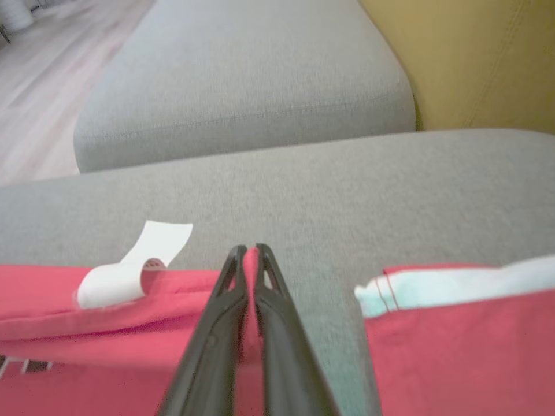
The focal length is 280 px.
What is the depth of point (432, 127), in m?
0.410
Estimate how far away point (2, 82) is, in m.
1.634
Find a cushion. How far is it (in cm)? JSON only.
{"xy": [255, 74], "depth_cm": 42.1}
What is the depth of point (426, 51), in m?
0.389
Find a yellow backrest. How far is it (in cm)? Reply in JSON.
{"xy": [507, 59], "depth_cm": 29.4}
